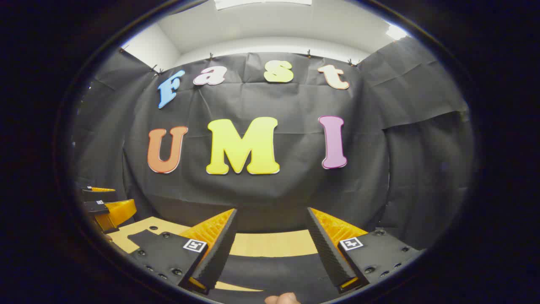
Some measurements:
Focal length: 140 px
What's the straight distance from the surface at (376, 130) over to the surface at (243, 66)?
Approximately 987 mm.

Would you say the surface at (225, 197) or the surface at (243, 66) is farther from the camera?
The surface at (243, 66).

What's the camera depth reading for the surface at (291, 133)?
Approximately 628 mm.

